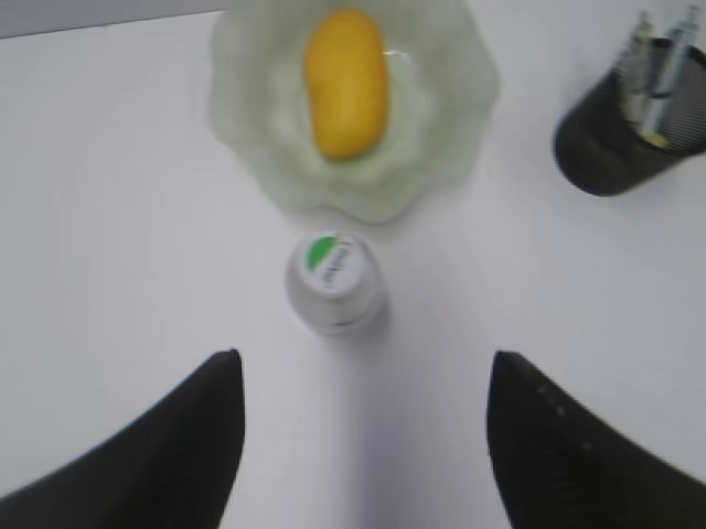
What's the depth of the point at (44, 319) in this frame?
Maybe 0.407 m.
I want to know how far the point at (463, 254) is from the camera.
The point at (463, 254) sits about 0.429 m away.
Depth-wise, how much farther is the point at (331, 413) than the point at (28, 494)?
That's about 0.334 m.
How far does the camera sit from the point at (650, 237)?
0.439 m from the camera.
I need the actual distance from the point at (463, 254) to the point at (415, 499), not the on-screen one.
Close to 0.185 m.
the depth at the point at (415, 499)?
That's 0.393 m.
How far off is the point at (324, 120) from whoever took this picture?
I'd estimate 0.397 m.
